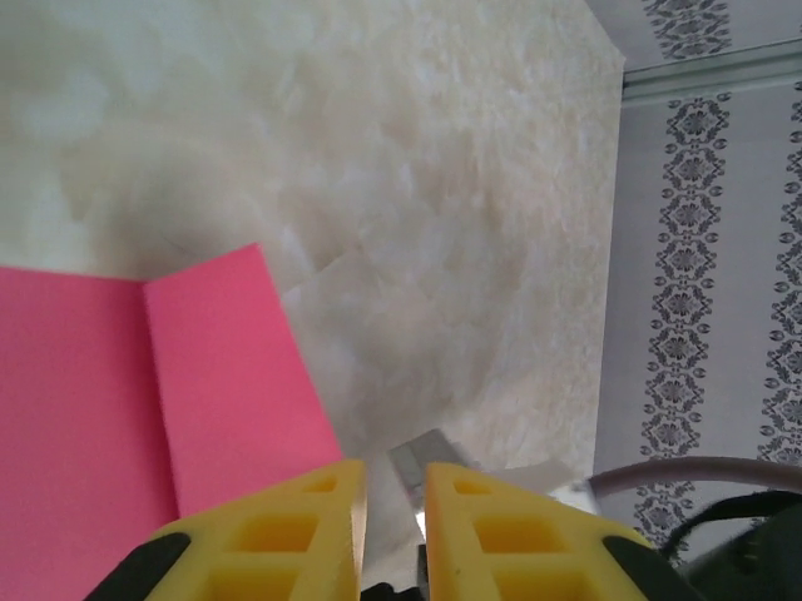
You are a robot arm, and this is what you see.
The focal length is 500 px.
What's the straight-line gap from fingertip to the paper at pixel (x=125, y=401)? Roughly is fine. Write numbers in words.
Ten centimetres
